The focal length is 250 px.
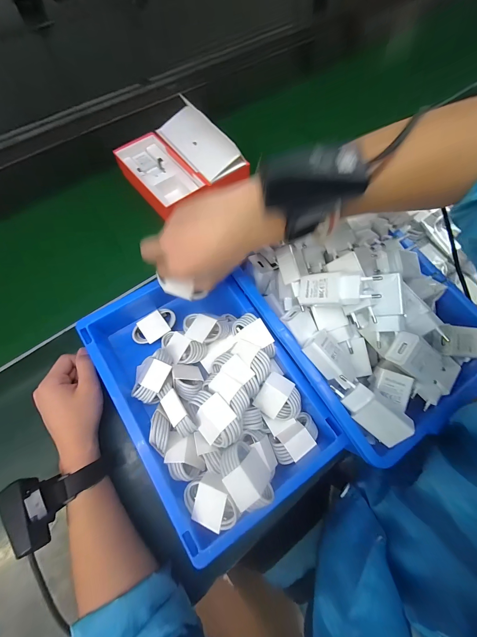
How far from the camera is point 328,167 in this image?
0.155 meters

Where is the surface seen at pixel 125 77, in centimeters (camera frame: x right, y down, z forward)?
(-46.2, -98.0, 100.6)

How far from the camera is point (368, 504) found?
256 millimetres

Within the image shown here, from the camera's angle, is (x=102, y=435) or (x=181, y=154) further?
(x=181, y=154)

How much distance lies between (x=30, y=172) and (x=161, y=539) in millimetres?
689

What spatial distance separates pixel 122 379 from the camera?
0.316 m

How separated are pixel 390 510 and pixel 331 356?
147mm

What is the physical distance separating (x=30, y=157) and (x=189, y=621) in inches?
30.51

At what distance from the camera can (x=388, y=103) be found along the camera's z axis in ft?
4.211

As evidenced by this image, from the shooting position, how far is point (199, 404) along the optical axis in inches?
10.93

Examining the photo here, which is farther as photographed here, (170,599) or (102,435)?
(102,435)

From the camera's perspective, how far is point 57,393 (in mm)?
295

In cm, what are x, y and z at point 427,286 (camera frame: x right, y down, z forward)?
(23.6, -4.0, 30.7)

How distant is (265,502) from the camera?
252mm

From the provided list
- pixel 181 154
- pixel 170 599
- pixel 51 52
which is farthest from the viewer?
pixel 51 52

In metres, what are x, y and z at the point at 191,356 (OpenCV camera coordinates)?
(-0.062, 0.051, 0.328)

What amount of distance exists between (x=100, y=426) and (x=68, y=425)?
4.1cm

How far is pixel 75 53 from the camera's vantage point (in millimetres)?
921

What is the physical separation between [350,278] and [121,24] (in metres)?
1.337

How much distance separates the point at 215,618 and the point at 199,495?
63.3 cm

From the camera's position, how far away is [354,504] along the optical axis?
0.884 feet

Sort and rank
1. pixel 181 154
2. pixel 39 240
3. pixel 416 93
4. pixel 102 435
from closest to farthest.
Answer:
pixel 102 435 → pixel 181 154 → pixel 39 240 → pixel 416 93

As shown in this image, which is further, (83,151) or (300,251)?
(83,151)
